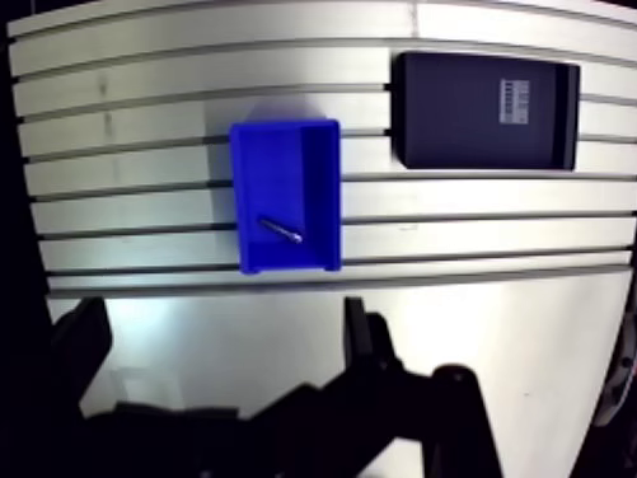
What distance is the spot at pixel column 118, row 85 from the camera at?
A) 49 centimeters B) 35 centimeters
A
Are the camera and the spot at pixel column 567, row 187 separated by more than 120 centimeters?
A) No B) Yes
A
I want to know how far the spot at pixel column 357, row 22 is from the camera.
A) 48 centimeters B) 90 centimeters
A
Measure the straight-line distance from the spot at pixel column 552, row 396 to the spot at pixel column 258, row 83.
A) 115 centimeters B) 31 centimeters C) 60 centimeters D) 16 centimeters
C
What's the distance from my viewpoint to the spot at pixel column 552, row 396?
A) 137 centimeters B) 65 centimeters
B
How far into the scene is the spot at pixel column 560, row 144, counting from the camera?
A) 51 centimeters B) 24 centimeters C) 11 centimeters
A
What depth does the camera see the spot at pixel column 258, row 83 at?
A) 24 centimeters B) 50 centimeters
B
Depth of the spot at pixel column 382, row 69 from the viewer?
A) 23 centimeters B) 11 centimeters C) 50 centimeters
C
